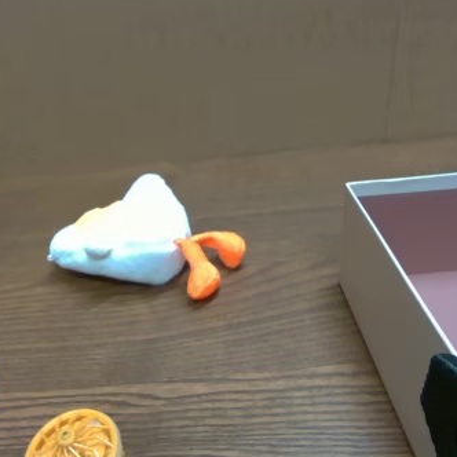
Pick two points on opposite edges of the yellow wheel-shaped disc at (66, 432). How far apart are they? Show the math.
Actual size ≈ 4.7 cm
Opposite edges: (36, 432), (119, 432)
Size in the image = 119 − 36 = 83 px
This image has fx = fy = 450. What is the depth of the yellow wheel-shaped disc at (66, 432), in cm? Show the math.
Depth = focal length × actual size / size in the image = 450 × 4.7 / 83 = 25.5 cm
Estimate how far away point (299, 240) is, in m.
0.427
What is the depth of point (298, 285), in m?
0.371
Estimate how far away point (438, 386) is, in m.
0.090
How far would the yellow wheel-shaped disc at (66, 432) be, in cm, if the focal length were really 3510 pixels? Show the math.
Depth = focal length × actual size / size in the image = 3510 × 4.7 / 83 = 198.8 cm
